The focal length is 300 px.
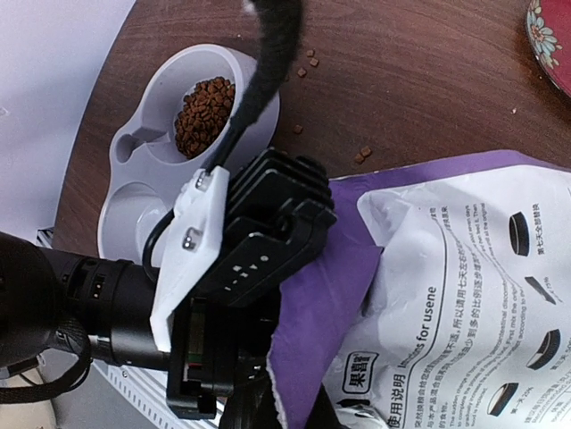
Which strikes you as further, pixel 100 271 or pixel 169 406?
pixel 100 271

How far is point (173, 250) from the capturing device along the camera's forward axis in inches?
3.83

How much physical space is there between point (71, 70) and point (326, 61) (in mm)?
427

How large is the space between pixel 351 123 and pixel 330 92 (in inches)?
1.55

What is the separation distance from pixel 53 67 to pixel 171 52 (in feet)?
0.758

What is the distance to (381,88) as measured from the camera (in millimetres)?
260

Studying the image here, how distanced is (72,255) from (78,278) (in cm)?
1.9

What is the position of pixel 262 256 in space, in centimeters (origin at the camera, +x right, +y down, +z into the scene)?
(-0.7, 1.2, 8.0)

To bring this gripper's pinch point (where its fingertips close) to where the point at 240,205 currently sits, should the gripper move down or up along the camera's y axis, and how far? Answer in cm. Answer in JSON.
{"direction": "up", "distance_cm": 5.6}

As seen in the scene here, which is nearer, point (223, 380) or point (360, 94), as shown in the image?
point (223, 380)

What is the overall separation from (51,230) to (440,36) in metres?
0.680

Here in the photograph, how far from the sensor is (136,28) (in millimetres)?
389

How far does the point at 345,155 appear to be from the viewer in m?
0.270

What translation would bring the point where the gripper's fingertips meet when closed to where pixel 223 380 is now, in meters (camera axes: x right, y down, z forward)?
(-0.028, 0.012, 0.014)

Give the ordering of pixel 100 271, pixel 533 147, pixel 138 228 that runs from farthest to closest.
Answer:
pixel 138 228 → pixel 533 147 → pixel 100 271

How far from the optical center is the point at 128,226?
339mm

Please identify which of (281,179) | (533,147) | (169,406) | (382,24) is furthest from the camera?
(382,24)

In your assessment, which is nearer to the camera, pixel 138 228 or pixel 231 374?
pixel 231 374

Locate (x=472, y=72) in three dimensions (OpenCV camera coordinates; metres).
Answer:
(0.173, -0.132, 0.230)

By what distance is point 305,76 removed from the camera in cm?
28.6

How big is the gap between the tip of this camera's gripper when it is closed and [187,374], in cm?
4.5

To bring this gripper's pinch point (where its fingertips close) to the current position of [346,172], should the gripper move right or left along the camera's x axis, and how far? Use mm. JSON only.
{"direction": "right", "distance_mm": 50}

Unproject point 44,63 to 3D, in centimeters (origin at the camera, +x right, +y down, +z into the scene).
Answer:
(-40.5, -24.4, 34.1)

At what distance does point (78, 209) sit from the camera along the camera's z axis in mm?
414

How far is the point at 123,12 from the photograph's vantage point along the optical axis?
0.399 metres

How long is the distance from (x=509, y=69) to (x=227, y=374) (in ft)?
1.083

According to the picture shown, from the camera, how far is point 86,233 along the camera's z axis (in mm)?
403
